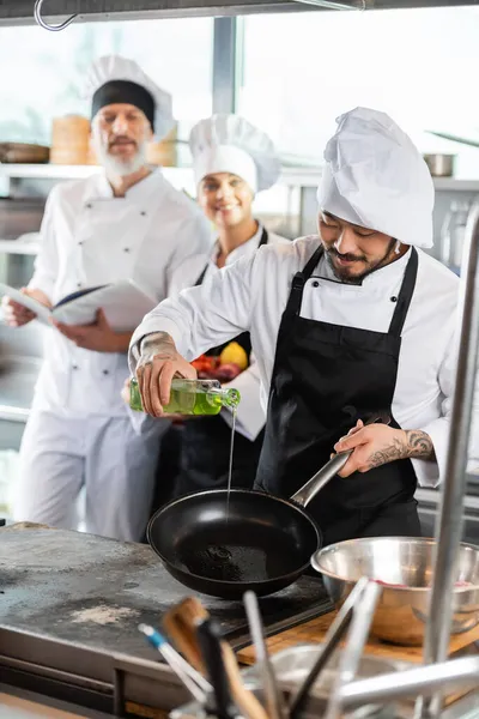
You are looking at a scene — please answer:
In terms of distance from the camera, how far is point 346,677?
1.10 m

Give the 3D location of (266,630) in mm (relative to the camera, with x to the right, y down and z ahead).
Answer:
(45, 450, 1809)

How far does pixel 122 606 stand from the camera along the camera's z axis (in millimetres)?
1912

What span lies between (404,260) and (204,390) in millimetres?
566

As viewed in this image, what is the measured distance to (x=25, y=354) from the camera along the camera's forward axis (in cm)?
516

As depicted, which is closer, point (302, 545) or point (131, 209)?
point (302, 545)

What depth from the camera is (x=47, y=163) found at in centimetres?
491

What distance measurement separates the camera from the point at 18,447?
4.80 m

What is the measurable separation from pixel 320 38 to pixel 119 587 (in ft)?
10.3

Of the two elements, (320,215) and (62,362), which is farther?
(62,362)

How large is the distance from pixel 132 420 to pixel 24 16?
189cm

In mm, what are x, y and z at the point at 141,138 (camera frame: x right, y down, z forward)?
(-356, -806, 3977)

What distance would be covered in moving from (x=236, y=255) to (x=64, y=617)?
6.76 ft

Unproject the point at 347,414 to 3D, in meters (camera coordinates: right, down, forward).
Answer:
(0.25, 0.13, 2.51)

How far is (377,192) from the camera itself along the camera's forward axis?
230 centimetres

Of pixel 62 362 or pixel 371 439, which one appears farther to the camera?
pixel 62 362

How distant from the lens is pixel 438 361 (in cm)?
251

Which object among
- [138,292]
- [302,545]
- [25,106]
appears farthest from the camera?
[25,106]

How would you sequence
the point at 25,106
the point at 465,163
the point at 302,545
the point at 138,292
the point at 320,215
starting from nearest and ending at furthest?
the point at 302,545 < the point at 320,215 < the point at 138,292 < the point at 465,163 < the point at 25,106

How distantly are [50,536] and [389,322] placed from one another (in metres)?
0.90

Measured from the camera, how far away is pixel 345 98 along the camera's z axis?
179 inches

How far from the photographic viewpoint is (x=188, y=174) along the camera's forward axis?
4.73 metres

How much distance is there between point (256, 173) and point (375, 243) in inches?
66.3
